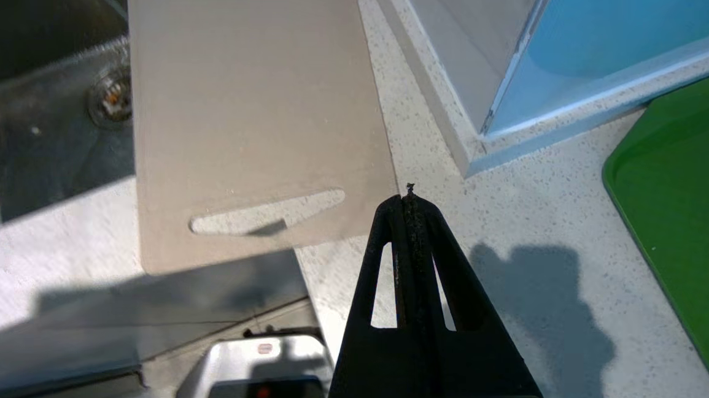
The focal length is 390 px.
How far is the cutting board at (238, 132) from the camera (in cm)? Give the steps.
Real span ≈ 25.7 cm
Edge pixels: (135, 137), (385, 125)
Span in the image = √((385 − 135)² + (137 − 125)²) = 250 px
Distance = focal length × real span / span in the image = 390 × 25.7 / 250 = 40.1 cm
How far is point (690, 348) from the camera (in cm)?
32.2
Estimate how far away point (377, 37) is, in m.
0.407
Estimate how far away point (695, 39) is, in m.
0.295
